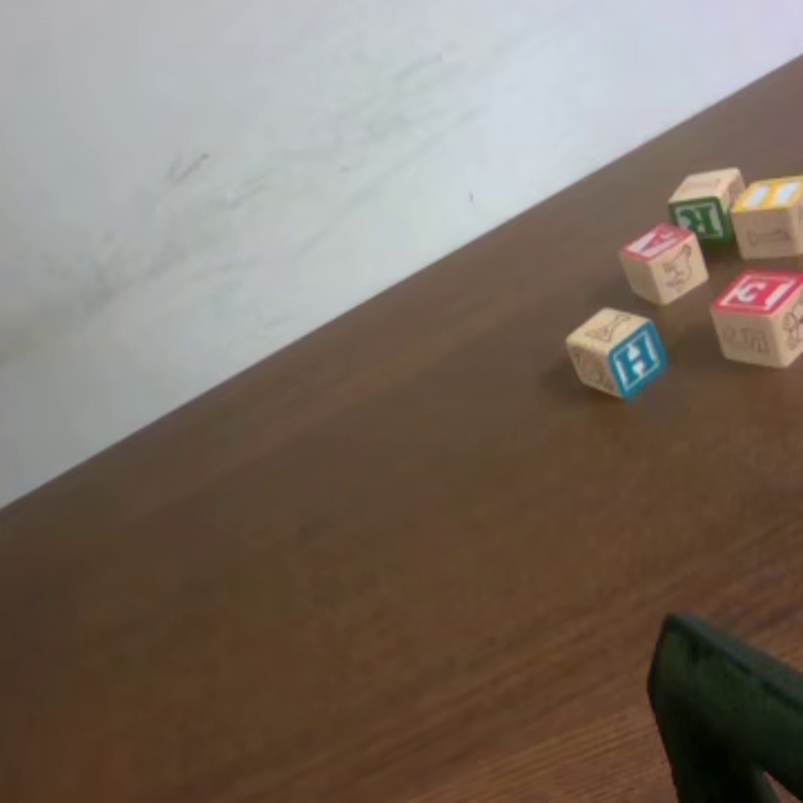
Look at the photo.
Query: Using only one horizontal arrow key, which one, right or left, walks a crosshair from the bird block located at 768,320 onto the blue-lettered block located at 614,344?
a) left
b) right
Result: a) left
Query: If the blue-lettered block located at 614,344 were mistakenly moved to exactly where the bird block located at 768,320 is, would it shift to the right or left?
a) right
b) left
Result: a) right
